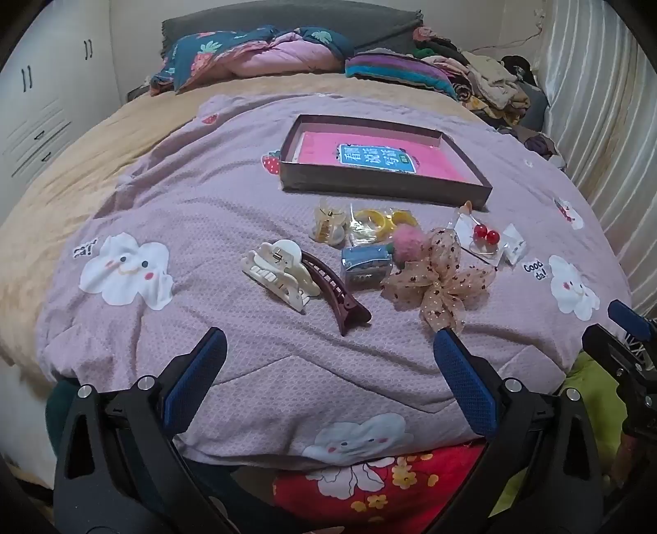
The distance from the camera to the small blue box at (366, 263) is 21.6 cm.
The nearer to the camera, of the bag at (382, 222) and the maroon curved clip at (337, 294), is the maroon curved clip.
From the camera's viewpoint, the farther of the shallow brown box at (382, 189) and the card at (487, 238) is the shallow brown box.
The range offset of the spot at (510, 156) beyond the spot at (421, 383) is 32.6 cm.
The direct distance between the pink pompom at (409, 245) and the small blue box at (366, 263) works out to 5.0 cm.
